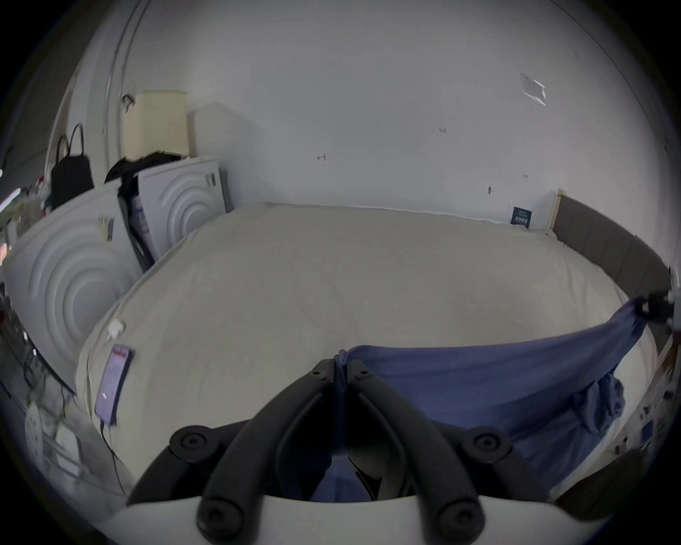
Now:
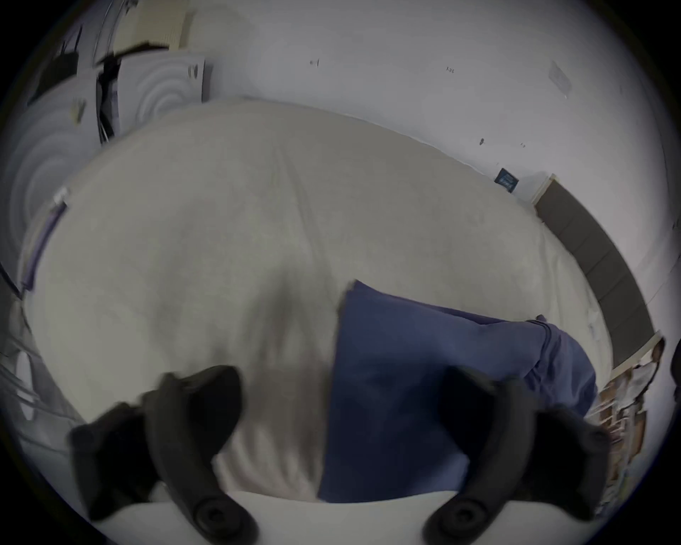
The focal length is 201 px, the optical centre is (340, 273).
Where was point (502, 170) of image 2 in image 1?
[515, 209]
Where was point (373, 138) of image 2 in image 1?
[403, 248]
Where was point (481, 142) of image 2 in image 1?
[489, 191]
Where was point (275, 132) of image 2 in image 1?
[324, 276]
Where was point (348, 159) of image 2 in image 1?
[396, 300]
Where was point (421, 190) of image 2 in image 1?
[459, 310]
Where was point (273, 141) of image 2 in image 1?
[329, 293]
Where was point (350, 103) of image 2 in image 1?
[365, 193]
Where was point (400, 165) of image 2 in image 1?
[436, 283]
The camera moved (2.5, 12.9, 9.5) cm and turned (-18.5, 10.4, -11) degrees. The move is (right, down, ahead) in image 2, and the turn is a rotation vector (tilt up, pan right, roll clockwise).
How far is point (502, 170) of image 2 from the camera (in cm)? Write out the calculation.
Match in image 1: (515, 209)
Lens distortion: too large to triangulate
Depth ≈ 87.9 cm
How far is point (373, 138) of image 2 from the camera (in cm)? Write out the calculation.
Match in image 1: (403, 248)
Lens distortion: too large to triangulate
Depth ≈ 45.8 cm
